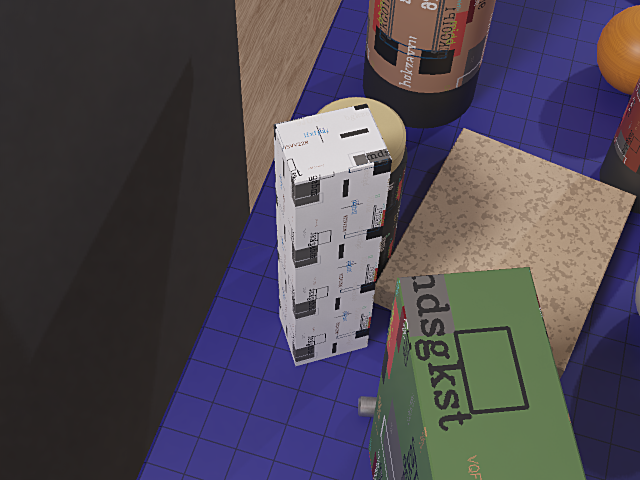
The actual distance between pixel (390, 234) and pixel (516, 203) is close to 4 in.
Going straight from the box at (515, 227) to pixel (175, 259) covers 23 in.
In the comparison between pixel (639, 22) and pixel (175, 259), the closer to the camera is pixel (639, 22).
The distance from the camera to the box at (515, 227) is 26 in.
